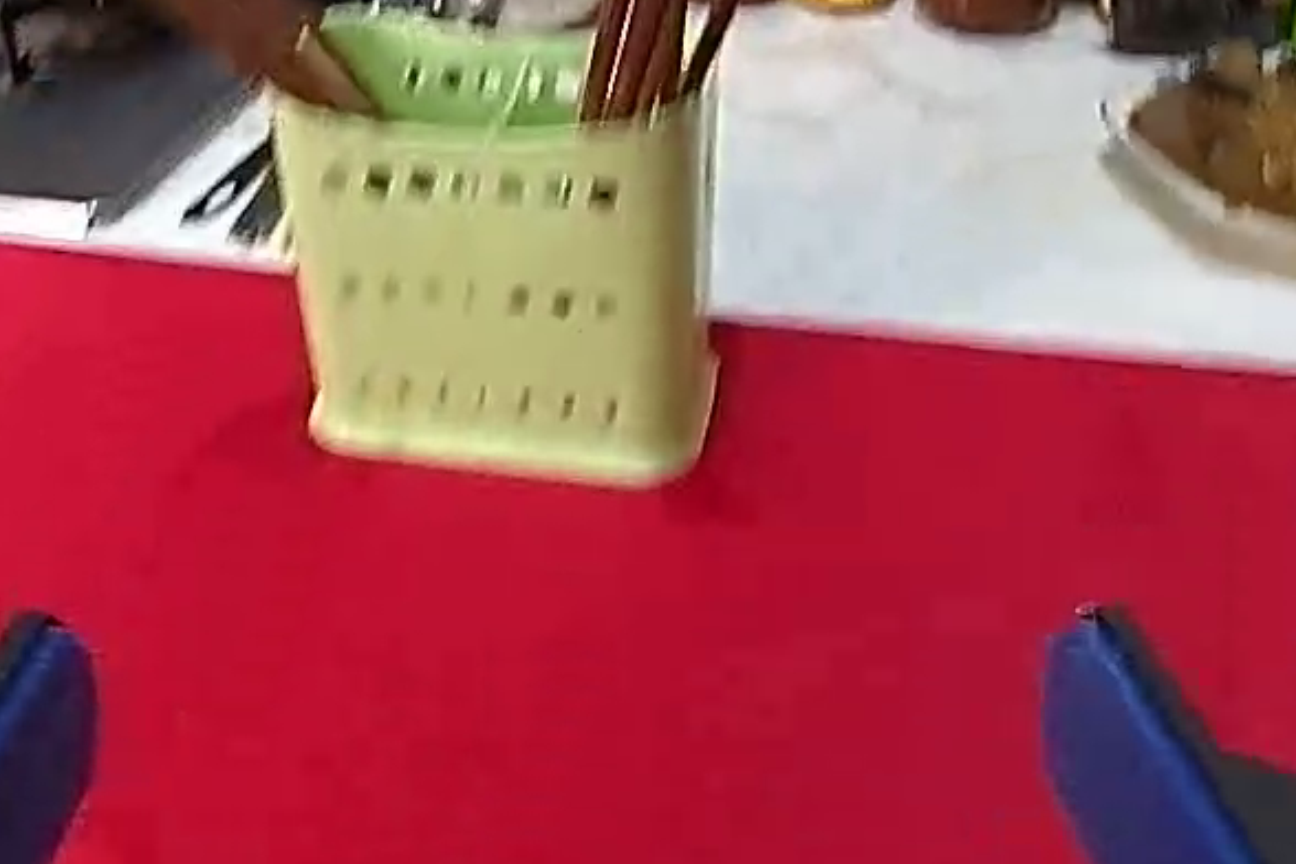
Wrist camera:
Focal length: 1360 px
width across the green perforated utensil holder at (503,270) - 14 cm
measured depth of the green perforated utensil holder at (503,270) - 43 cm
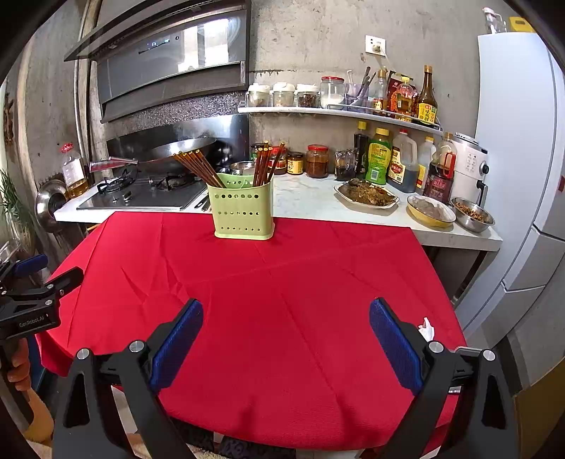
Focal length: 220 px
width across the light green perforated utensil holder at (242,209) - 14 cm
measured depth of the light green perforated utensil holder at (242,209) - 46 cm
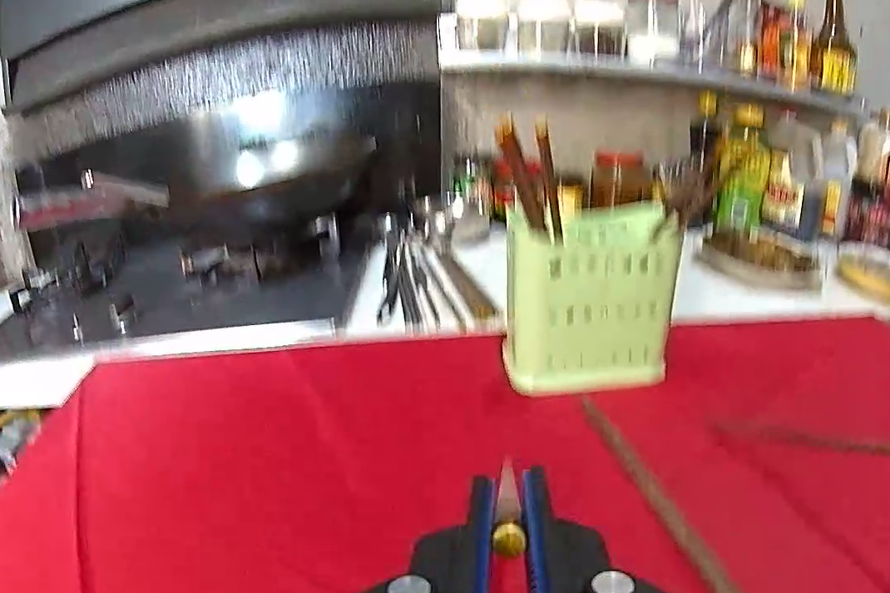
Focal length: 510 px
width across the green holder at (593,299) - 14 cm
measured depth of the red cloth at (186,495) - 31 cm
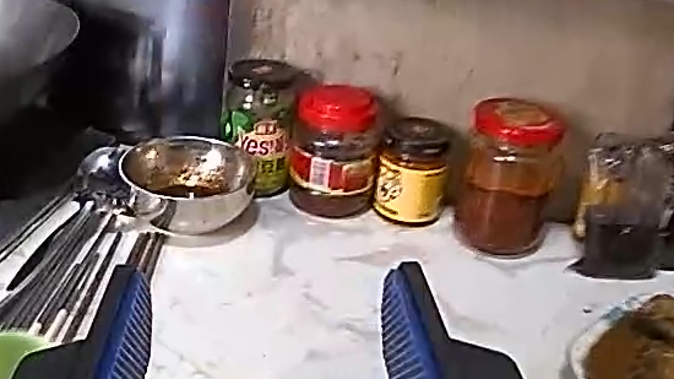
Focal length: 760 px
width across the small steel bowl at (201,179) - 11 cm
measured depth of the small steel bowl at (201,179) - 70 cm
